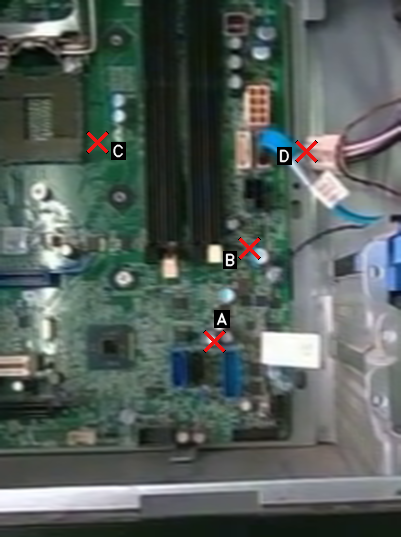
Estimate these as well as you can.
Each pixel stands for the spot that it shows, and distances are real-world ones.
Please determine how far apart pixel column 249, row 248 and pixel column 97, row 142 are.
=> 8.8 centimeters.
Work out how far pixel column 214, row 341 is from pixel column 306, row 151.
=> 10.1 centimeters.
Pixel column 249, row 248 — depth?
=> 33.2 centimeters.
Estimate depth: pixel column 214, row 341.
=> 32.3 centimeters.
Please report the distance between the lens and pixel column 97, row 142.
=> 33.9 centimeters.
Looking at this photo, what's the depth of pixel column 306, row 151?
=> 33.7 centimeters.
